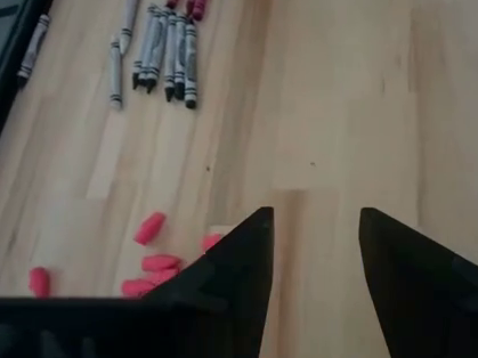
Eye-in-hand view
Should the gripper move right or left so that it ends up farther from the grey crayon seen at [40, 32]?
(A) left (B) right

B

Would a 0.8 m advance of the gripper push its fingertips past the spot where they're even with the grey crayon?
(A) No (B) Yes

B

